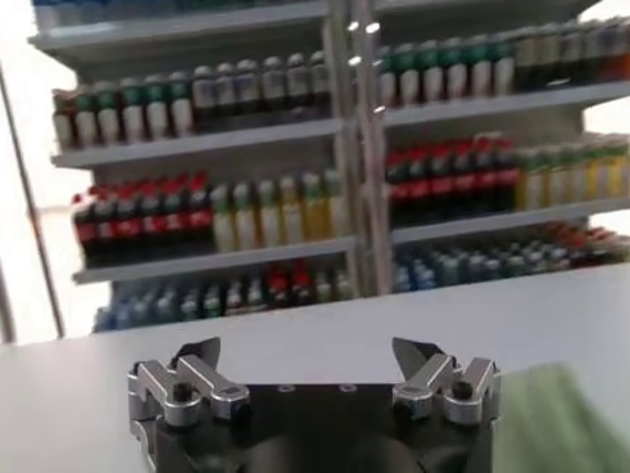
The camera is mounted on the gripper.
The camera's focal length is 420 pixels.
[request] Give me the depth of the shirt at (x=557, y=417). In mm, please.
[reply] about 330 millimetres
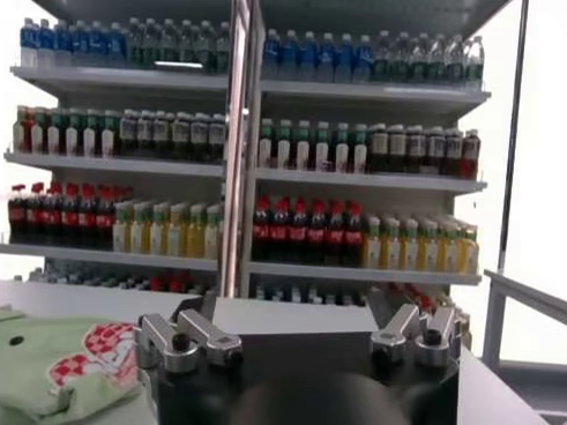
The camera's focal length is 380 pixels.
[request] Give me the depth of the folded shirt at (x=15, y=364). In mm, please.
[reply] about 382 millimetres
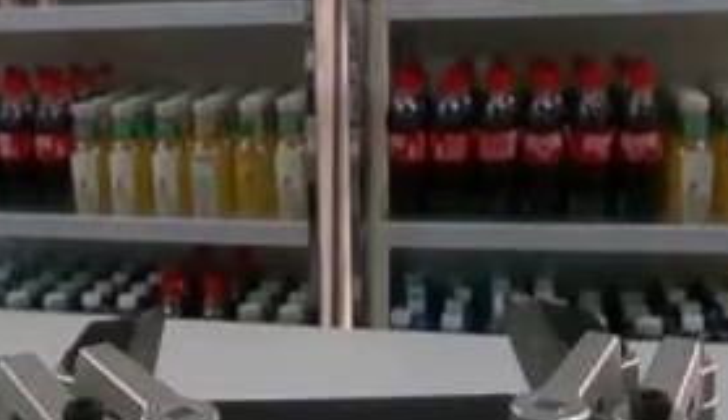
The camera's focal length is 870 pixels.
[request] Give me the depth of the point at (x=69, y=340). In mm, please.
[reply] about 648 millimetres
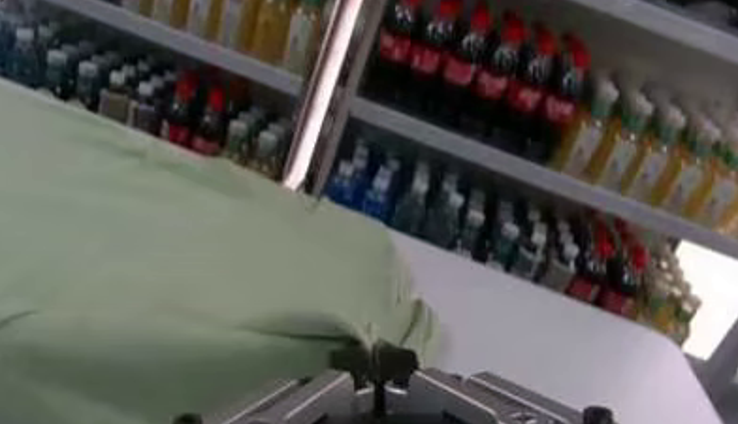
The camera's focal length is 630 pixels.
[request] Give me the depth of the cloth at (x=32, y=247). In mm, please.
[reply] about 404 millimetres
